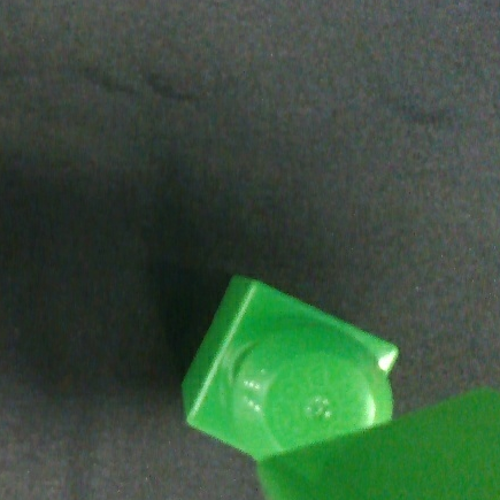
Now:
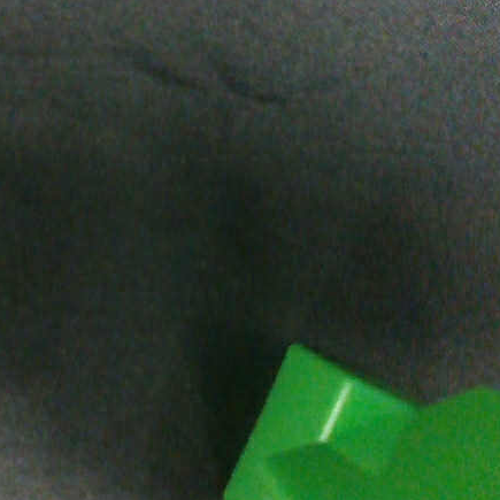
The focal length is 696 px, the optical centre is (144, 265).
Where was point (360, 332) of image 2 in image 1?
[263, 266]
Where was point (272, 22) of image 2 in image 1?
[186, 40]
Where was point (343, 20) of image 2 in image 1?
[237, 36]
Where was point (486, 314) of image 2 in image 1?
[355, 246]
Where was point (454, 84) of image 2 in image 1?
[322, 79]
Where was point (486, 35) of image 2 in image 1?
[345, 40]
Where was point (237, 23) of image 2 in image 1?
[160, 43]
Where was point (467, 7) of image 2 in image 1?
[329, 20]
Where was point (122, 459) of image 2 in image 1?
[94, 369]
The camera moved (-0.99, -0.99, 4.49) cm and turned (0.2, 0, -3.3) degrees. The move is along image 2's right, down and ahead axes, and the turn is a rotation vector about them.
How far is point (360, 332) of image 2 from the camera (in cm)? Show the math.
Match in image 1: (263, 266)
Lens distortion: small
Without the rotation = (263, 266) rotated by (-0.2, 0, 3.3) degrees = (263, 275)
Disparity in x = 263 - 360 = -97 px
Pixels from centre = 263 - 144 = 119 px
Depth = (focal length * move right - pixels from centre * move ahead) / disparity = (696 * (-0.99) - 119 * 4.49) / (-97) = (-689.04 - 534.31) / (-97) = -1223.35 / (-97) = 12.6 cm
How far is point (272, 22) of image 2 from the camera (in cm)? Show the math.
Match in image 1: (186, 40)
Lens distortion: small
Without the rotation = (186, 40) rotated by (-0.2, 0, 3.3) degrees = (199, 45)
Disparity in x = 199 - 272 = -73 px
Pixels from centre = 199 - 144 = 55 px
Depth = (focal length * move right - pixels from centre * move ahead) / disparity = (696 * (-0.99) - 55 * 4.49) / (-73) = (-689.04 - 246.95) / (-73) = -935.99 / (-73) = 12.8 cm
